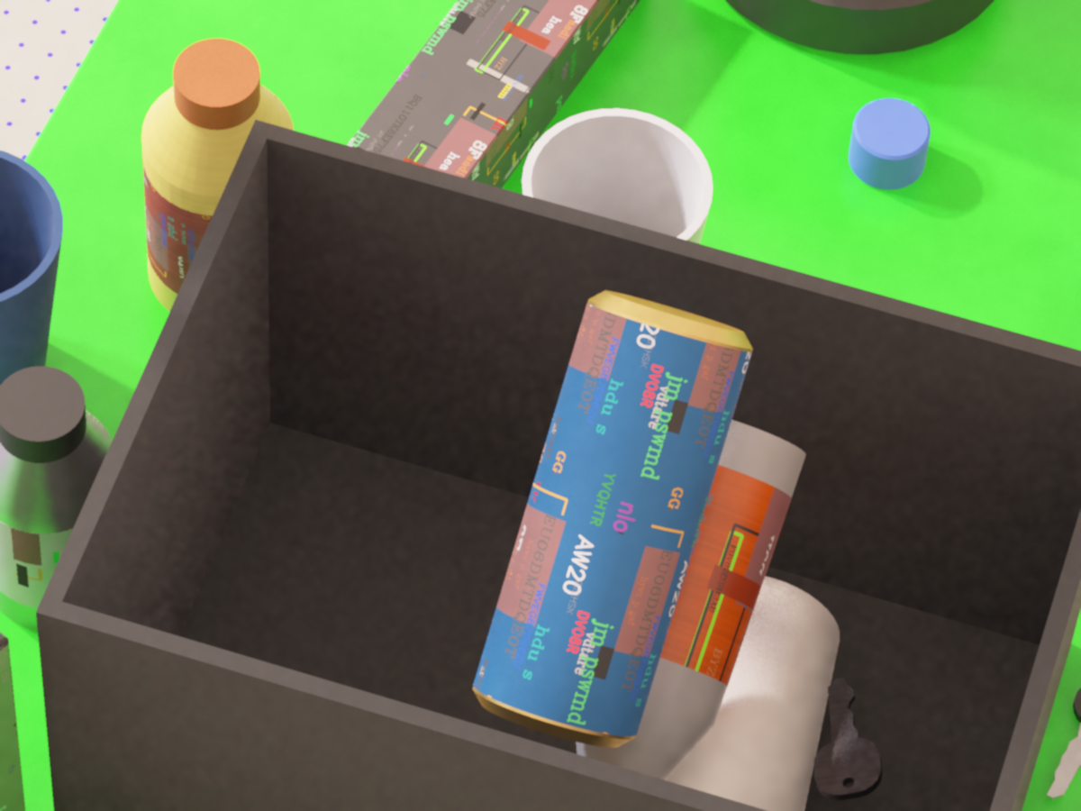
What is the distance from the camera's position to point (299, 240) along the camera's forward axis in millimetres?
1583

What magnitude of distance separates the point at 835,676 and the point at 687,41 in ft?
0.932

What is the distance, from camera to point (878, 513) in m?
1.606

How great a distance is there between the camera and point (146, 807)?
4.980 feet

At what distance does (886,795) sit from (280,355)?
0.259 m

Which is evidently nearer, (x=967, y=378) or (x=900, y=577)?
(x=967, y=378)

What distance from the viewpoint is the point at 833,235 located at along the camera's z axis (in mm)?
1740

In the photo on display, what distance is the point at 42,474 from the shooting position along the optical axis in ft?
5.125

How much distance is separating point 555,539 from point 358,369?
0.212 m

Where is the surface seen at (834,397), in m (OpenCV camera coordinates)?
(0.097, -0.003, 1.560)

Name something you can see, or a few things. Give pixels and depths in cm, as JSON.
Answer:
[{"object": "key", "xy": [846, 751], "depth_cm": 155.9}, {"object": "can", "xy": [612, 520], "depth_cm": 143.5}]

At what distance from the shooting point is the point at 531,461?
1648 mm

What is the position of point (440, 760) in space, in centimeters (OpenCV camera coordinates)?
(-3.0, 10.8, 143.3)

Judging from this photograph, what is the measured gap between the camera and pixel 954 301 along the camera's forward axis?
5.662 ft

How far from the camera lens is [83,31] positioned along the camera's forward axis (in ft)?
8.880

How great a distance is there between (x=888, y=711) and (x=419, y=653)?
0.535 feet

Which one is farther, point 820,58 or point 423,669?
point 820,58

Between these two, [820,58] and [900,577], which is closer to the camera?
[900,577]
